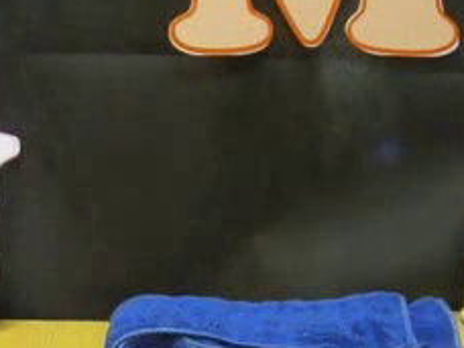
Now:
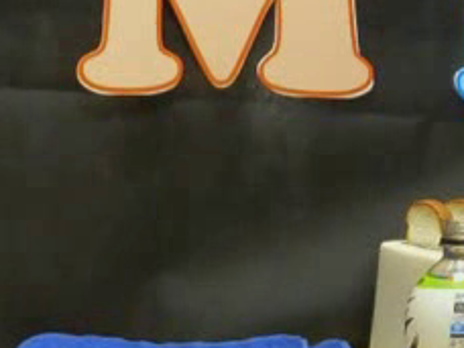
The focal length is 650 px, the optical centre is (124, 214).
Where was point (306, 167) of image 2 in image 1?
[398, 126]
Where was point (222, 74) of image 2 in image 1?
[312, 34]
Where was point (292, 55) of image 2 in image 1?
[378, 16]
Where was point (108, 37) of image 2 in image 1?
[198, 1]
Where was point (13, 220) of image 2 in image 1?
[109, 185]
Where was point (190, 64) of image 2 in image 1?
[279, 24]
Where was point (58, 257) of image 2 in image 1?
[154, 221]
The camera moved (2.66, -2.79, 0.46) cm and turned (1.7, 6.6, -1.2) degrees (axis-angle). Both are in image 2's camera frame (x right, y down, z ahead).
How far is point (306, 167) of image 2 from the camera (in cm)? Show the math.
In image 1: (398, 126)
Lens distortion: too large to triangulate
Depth by eye ≈ 78.2 cm
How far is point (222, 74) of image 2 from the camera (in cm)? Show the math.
In image 1: (312, 34)
Lens distortion: too large to triangulate
Depth by eye ≈ 74.5 cm
